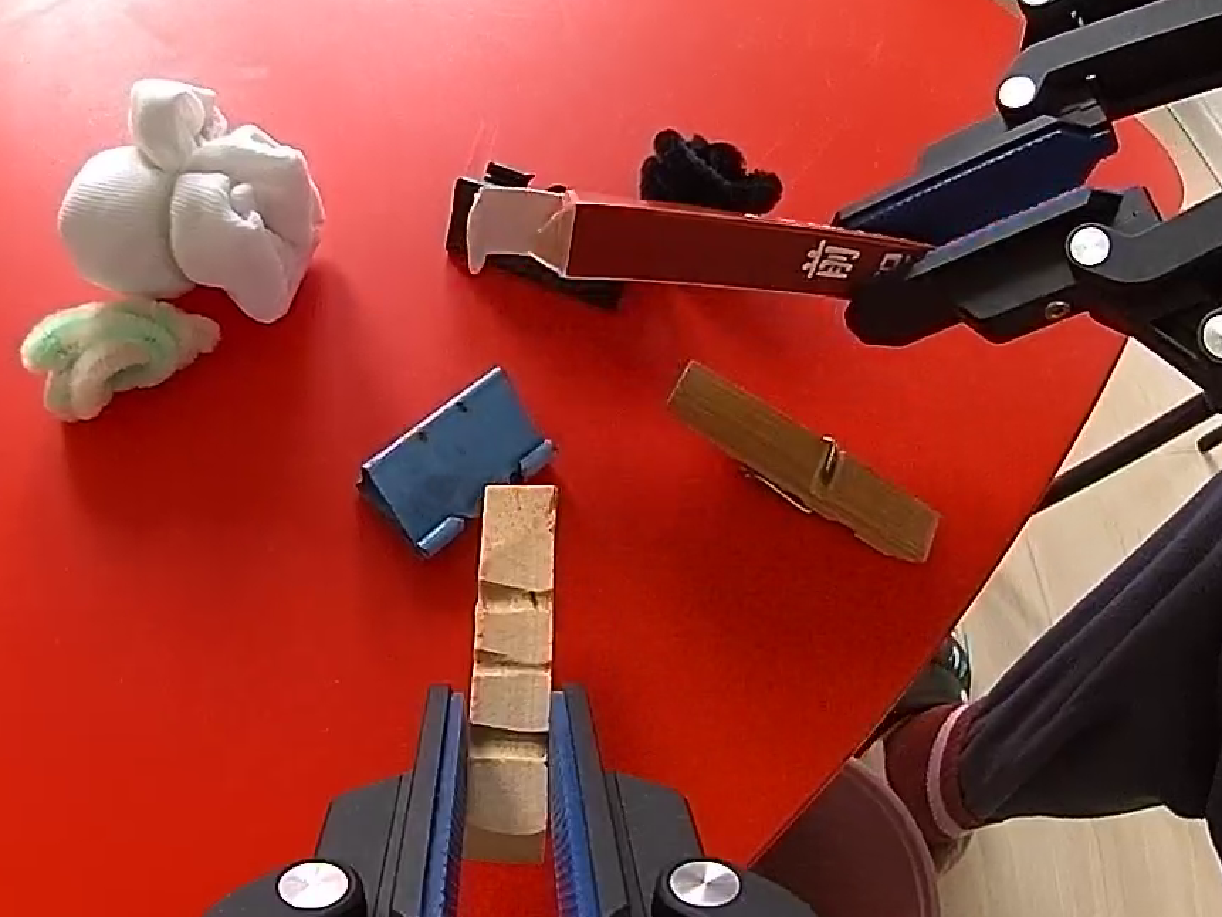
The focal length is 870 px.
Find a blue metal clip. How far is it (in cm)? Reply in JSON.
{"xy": [456, 459], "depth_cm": 15.2}
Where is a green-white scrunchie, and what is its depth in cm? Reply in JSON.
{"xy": [115, 352], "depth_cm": 15.0}
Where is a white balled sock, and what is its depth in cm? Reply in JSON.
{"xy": [193, 210], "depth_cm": 14.2}
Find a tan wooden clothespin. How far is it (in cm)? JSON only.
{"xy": [804, 466], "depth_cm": 15.9}
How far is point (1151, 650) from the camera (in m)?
0.272
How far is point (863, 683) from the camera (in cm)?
15.1
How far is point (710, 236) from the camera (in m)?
0.138
